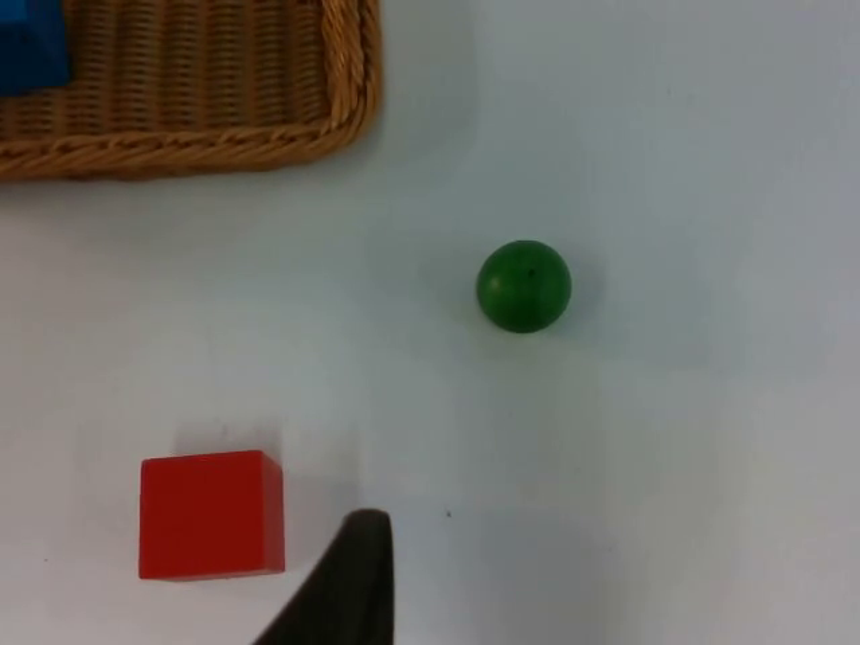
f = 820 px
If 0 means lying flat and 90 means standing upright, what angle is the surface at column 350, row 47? about 54°
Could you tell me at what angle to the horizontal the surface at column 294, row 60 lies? about 0°
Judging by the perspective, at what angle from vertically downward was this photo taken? about 20°
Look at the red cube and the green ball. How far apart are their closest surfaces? about 11.8 centimetres
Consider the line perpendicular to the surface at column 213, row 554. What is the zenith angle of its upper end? about 3°
